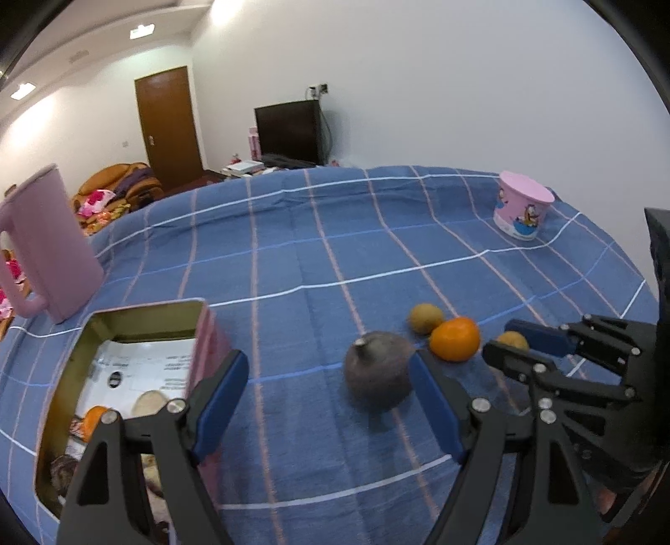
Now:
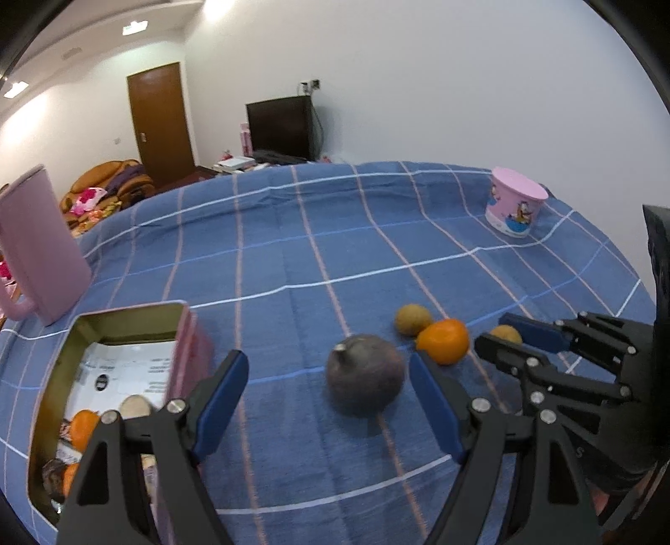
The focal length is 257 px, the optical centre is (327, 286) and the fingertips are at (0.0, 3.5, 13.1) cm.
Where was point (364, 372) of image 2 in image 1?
[382, 367]
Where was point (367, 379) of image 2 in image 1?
[385, 373]
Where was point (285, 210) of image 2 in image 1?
[299, 212]
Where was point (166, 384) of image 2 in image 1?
[184, 381]
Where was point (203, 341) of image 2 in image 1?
[221, 339]
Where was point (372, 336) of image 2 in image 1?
[388, 332]
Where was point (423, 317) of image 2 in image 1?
[436, 316]
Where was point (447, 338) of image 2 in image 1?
[459, 336]
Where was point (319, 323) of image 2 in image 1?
[334, 322]
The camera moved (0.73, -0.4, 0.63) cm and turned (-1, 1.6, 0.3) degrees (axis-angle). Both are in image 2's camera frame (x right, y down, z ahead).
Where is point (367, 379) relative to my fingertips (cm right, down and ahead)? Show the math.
Match in image 1: (385, 373)
Lens distortion: small
With the camera's turn undone = (385, 373) rotated by (1, -1.6, -0.3) degrees = (378, 367)
Parallax in y = 367 - 379 = -12 px
Pixels from centre = 367 - 286 = 81 px
Depth = (focal length · move down - pixels from centre · move ahead) / parallax = (257 · (-0.4) - 81 · 0.63) / (-12) = (-102.8 - 51.03) / (-12) = -153.83 / (-12) = 12.8 cm
Right of the camera ≈ 2.1 cm
Down from the camera ≈ 4.9 cm
From the fingertips = (right, down, depth) - fingertips = (2.1, 4.9, 12.8) - (0.0, 3.5, 13.1) = (2.1, 1.4, -0.3) cm
Would the fingertips close on that exact spot? maybe
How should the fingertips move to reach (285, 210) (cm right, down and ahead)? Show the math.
Match in image 1: (299, 212)
Lens distortion: small
With the camera's turn undone = (299, 212) rotated by (1, -1.6, -0.3) degrees = (291, 207)
Parallax in x = 291 - 285 = 6 px, too small to triangulate
Estimated depth ≈ 33.6 cm
Right of the camera ≈ -5.8 cm
Down from the camera ≈ -10.4 cm
From the fingertips = (right, down, depth) - fingertips = (-5.8, -10.4, 33.6) - (0.0, 3.5, 13.1) = (-5.8, -13.9, 20.5) cm
Would the fingertips close on that exact spot? no
